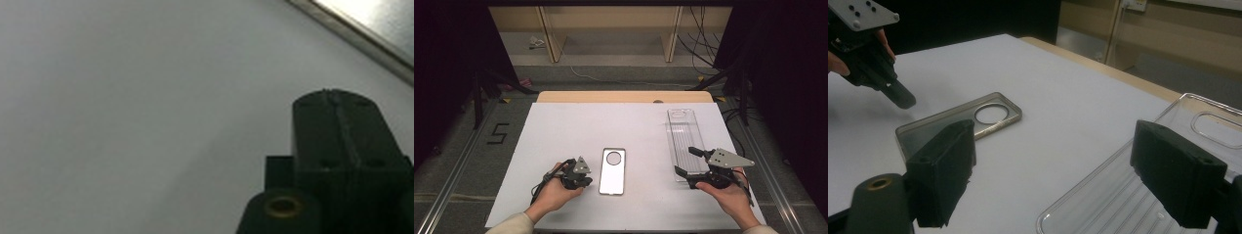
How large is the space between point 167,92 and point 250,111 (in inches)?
0.99

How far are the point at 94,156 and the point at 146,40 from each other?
0.123 ft

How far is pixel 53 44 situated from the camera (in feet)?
0.506

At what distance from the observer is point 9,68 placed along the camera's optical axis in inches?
6.11

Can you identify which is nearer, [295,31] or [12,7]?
[295,31]

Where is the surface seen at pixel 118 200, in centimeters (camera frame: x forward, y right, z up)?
(13.7, -2.4, -2.3)

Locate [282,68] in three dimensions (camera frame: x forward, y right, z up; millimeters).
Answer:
(136, 22, 14)

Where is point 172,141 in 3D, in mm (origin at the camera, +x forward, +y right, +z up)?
(138, -9, -7)

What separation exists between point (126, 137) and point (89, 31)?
3.7cm

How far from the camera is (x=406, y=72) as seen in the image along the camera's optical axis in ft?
0.416

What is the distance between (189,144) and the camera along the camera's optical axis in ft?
0.447

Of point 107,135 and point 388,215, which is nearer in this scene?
point 388,215

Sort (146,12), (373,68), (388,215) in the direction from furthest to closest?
(146,12) > (373,68) > (388,215)

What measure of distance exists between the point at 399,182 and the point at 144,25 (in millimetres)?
101

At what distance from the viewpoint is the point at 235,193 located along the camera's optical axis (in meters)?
0.130

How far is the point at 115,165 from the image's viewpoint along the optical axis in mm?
140

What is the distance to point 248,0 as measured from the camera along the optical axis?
143 mm

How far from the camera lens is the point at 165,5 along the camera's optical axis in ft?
0.489

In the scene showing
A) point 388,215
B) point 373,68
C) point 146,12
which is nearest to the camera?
point 388,215

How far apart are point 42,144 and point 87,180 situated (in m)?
0.018

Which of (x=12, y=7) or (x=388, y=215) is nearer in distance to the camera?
(x=388, y=215)

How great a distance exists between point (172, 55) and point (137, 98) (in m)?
0.016

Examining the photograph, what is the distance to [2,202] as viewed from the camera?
0.144 m
